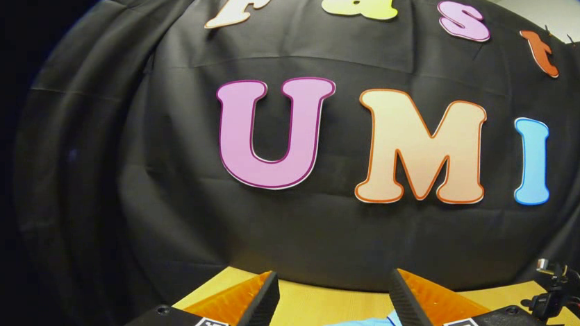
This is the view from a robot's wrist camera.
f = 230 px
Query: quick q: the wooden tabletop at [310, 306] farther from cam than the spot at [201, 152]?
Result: No.
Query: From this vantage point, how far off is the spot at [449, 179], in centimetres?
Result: About 40.5 centimetres.
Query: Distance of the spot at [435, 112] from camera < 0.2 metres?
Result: No.
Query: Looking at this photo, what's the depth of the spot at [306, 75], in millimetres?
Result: About 517 millimetres.
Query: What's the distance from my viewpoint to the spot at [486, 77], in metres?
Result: About 0.391 metres.
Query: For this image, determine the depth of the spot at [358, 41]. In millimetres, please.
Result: About 498 millimetres.
